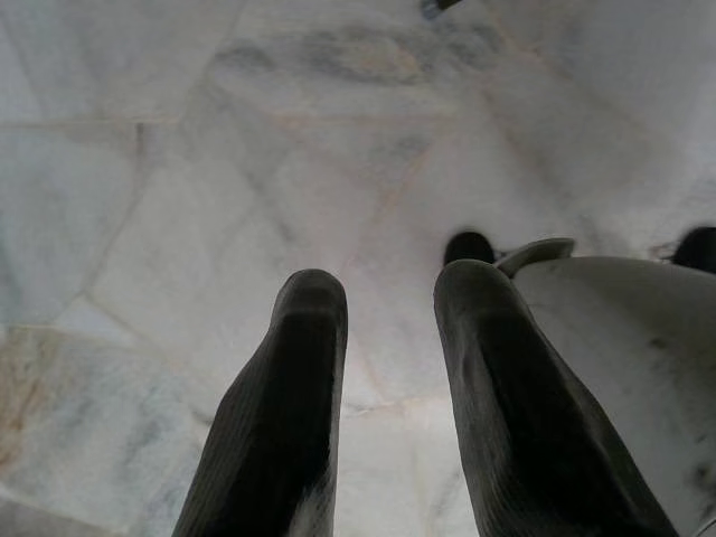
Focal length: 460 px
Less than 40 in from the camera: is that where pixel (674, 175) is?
yes

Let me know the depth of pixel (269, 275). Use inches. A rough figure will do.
26 in

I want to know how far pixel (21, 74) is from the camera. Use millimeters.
675 mm

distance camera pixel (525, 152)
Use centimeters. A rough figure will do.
60 cm

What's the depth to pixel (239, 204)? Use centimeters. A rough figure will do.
65 cm

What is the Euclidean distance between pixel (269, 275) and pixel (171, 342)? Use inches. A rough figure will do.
7 in

